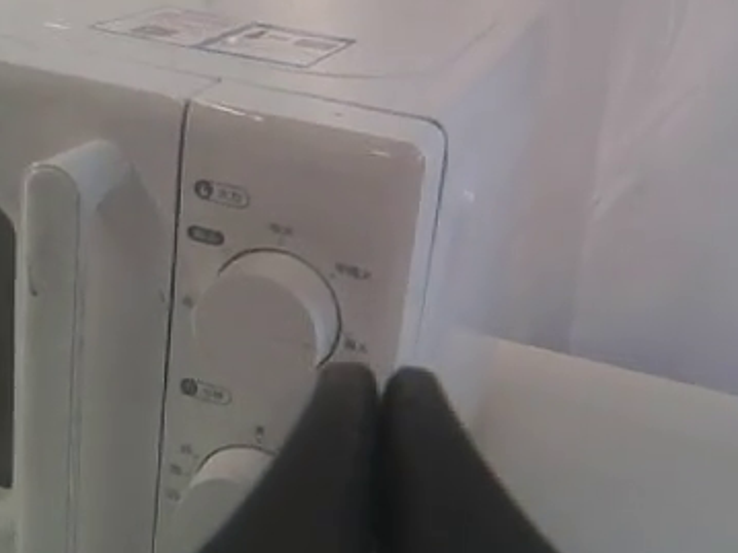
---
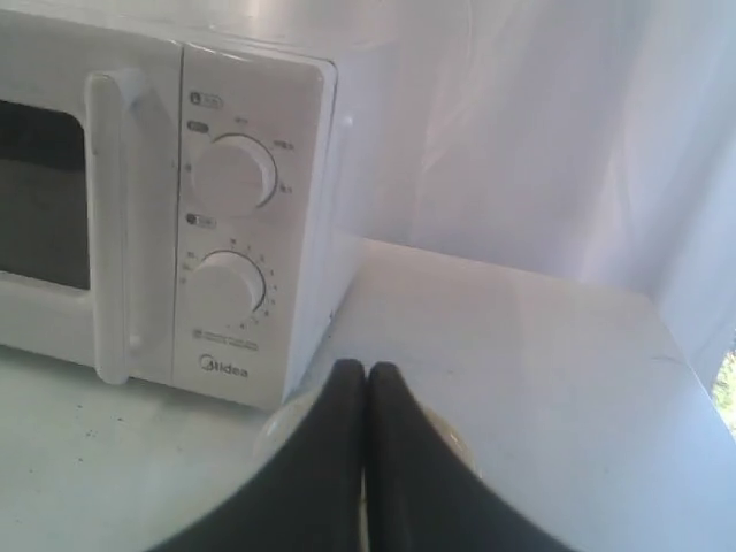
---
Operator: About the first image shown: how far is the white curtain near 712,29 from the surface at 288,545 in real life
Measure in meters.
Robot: 0.680 metres
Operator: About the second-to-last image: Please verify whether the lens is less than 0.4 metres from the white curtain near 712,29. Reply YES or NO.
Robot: NO
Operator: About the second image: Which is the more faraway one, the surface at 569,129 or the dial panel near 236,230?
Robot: The surface at 569,129
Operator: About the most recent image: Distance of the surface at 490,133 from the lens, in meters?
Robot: 0.736 metres
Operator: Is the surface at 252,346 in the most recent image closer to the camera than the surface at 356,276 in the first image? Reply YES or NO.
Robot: NO
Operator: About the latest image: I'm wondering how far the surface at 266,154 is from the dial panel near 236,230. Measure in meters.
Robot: 0.054 metres
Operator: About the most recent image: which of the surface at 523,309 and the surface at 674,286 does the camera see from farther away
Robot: The surface at 674,286
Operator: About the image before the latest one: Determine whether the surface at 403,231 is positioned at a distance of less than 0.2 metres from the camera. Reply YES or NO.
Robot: NO
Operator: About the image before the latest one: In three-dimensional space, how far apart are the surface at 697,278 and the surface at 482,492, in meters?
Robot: 0.709 metres
